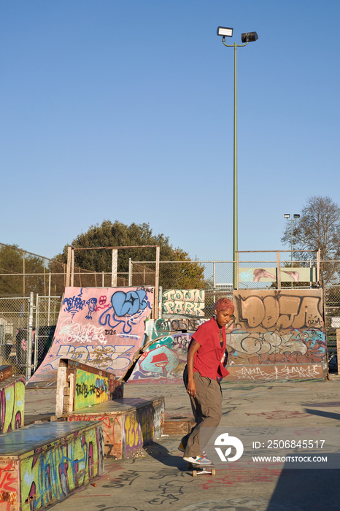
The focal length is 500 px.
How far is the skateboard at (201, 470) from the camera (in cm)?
487.1
